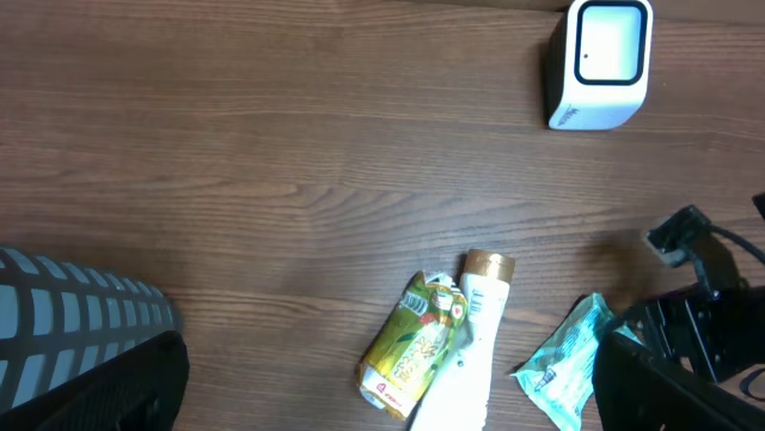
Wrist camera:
need to line up on the packet at (402,360), how much each way
(A) 16 millimetres to the right and 206 millimetres up
(B) 16 millimetres to the right and 206 millimetres down
Answer: B
Distance of the gold cap at (487,263) from the gripper fingertips?
(A) 299 millimetres
(B) 609 millimetres
Answer: A
From the fingertips, how would one move along the gripper's axes to arrive at the white barcode scanner at (599,49)?
(A) 222 millimetres to the right, 52 millimetres down and 364 millimetres forward
(B) 222 millimetres to the left, 52 millimetres down and 364 millimetres forward
(C) 222 millimetres to the left, 52 millimetres up and 364 millimetres forward
(D) 222 millimetres to the right, 52 millimetres up and 364 millimetres forward
Answer: D
